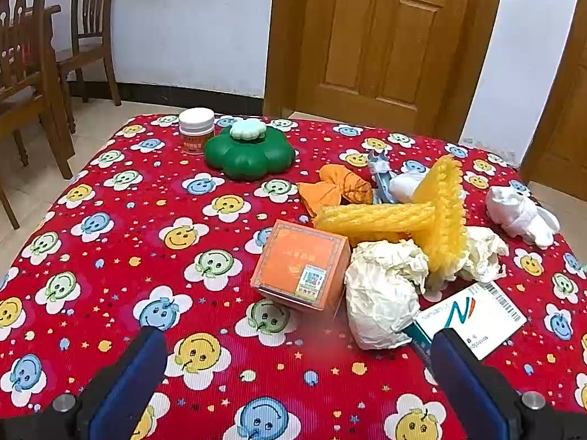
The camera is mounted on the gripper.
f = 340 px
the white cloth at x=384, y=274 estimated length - 6.4 cm
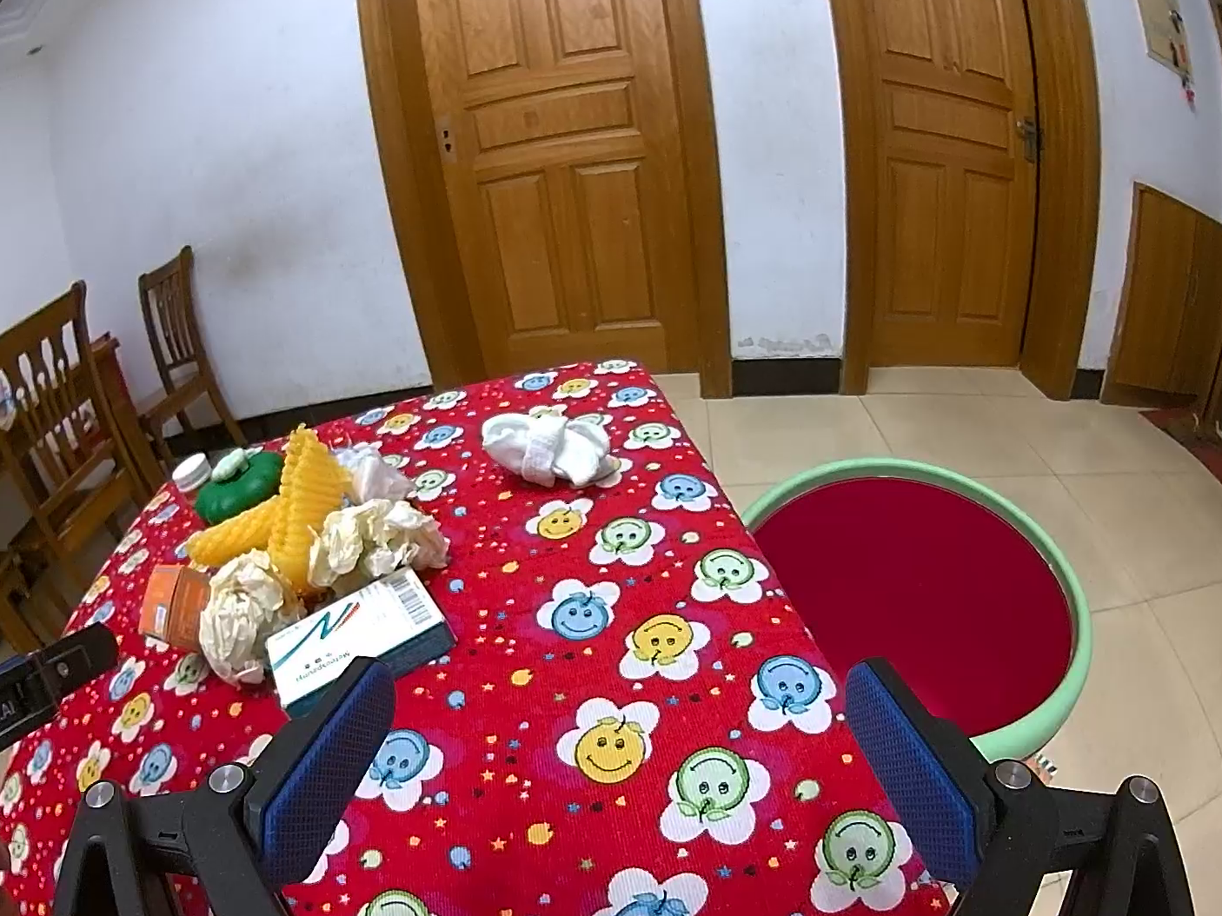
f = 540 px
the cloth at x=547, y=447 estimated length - 7.5 cm
